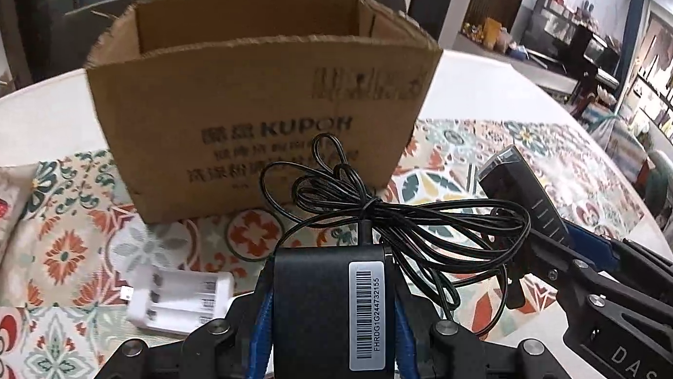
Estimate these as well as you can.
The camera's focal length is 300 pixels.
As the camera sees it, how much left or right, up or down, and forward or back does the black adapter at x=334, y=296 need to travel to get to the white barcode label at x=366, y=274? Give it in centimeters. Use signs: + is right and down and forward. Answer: 1.1, -0.7, 0.2
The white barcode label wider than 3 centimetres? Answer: nope
